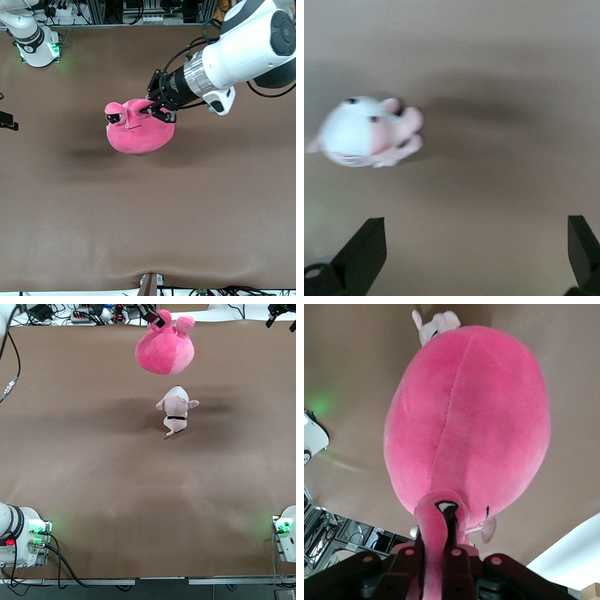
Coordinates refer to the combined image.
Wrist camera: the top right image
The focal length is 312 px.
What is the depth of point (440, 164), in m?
0.62
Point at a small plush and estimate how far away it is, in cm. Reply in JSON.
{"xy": [367, 132], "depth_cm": 47.6}
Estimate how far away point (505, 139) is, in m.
0.56
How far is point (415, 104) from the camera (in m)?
0.60
